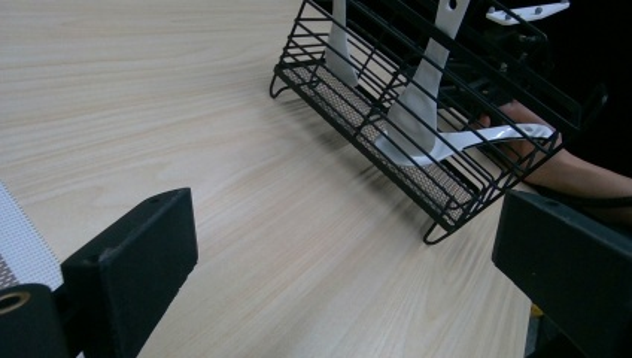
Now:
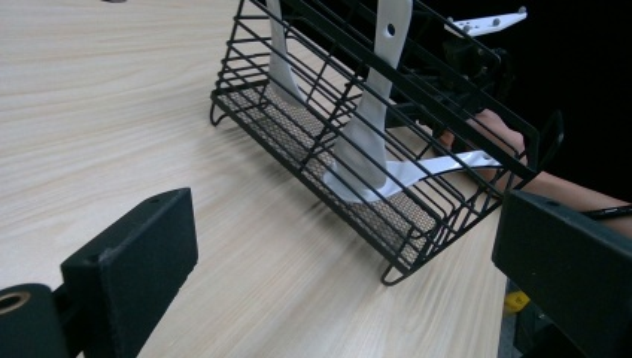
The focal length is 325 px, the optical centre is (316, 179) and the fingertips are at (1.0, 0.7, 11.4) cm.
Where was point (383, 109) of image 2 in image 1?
[439, 77]
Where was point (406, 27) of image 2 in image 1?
[467, 1]
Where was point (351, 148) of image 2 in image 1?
[405, 114]
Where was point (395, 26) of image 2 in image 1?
[457, 1]
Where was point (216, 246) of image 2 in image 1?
[278, 198]
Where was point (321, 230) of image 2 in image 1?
[369, 193]
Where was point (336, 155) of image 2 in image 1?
[391, 121]
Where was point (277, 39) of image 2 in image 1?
[339, 13]
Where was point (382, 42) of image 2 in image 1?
[443, 15]
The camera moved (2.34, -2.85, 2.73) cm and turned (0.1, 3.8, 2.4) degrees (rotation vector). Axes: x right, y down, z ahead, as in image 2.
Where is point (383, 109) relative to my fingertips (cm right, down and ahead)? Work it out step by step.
In image 1: (439, 77)
Lens distortion: small
With the camera's turn undone = (439, 77) rotated by (-0.1, -3.8, -2.4) degrees = (411, 75)
Shift in y = 75 - 109 = -34 px
Pixels from centre = 75 - 179 = -104 px
Depth = (focal length · move down - pixels from centre · move ahead) / shift = (325 · (-2.85) - (-104) · 2.73) / (-34) = (-926.25 - (-283.92)) / (-34) = -642.33 / (-34) = 18.9 cm
Right of the camera = (x - centre x) · depth / focal length = (383 - 316) · 18.9 / 325 = 3.9 cm
Down from the camera = (y - centre y) · depth / focal length = (109 - 179) · 18.9 / 325 = -4.1 cm
From the fingertips = (right, down, depth) - fingertips = (3.9, -4.1, 18.9) - (1.0, 0.7, 11.4) = (2.9, -4.8, 7.5) cm
Would the fingertips close on that exact spot? no
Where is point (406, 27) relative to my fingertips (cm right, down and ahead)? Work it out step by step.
In image 1: (467, 1)
Lens distortion: small
With the camera's turn undone = (467, 1) rotated by (-0.1, -3.8, -2.4) degrees = (434, 1)
Shift in x = 434 - 406 = 28 px
Pixels from centre = 434 - 316 = 118 px
Depth = (focal length · move right - pixels from centre · move ahead) / shift = (325 · 2.34 - 118 · 2.73) / 28 = (760.5 - 322.14) / 28 = 438.36 / 28 = 15.7 cm
Right of the camera = (x - centre x) · depth / focal length = (406 - 316) · 15.7 / 325 = 4.3 cm
Down from the camera = (y - centre y) · depth / focal length = (27 - 179) · 15.7 / 325 = -7.3 cm
From the fingertips = (right, down, depth) - fingertips = (4.3, -7.3, 15.7) - (1.0, 0.7, 11.4) = (3.3, -8.0, 4.3) cm
Would the fingertips close on that exact spot? no
